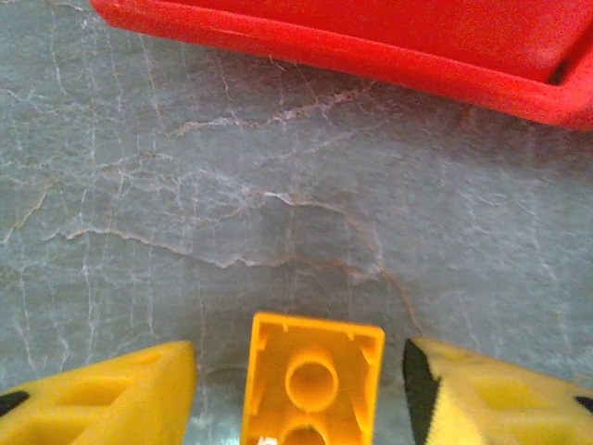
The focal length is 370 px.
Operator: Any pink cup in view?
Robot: No
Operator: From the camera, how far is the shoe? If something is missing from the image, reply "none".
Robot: none
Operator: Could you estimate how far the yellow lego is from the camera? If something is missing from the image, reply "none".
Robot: 9.1 cm
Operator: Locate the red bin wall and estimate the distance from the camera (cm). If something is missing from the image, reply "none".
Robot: (372, 51), 7.7 cm
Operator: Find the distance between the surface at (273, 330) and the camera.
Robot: 8.9 cm
